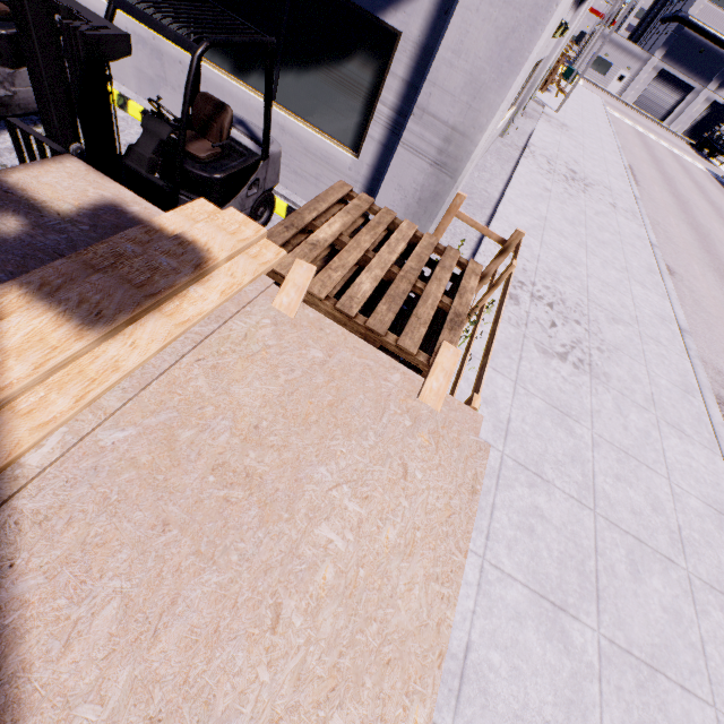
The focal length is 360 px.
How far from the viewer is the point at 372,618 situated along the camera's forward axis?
129 centimetres

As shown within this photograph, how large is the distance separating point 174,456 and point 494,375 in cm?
443

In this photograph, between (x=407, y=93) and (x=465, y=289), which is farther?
(x=407, y=93)

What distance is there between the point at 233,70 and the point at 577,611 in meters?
7.92

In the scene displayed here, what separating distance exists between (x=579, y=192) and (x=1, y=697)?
1563 cm

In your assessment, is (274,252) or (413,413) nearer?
(413,413)

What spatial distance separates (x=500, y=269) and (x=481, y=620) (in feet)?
18.9

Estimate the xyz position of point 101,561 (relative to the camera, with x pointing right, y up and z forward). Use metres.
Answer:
(-0.80, -0.62, 1.12)

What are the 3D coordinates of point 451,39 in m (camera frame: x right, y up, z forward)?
(0.96, 3.45, 3.87)

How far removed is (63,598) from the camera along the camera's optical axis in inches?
40.9

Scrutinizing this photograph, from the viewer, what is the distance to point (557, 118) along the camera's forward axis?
20.0m

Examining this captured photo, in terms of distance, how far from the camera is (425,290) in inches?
139

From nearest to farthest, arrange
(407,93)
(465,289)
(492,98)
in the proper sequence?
1. (465,289)
2. (492,98)
3. (407,93)

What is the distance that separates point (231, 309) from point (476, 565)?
307 cm

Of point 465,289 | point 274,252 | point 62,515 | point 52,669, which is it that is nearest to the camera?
point 52,669

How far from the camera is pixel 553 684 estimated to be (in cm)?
294

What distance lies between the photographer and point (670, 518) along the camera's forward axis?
457 centimetres

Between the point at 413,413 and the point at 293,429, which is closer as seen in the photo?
the point at 293,429

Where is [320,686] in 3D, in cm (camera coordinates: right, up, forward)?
(-13, -101, 113)

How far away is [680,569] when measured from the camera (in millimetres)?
4137

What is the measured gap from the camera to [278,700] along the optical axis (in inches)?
42.4

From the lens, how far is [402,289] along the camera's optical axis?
11.1ft

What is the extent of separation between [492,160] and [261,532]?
516 inches
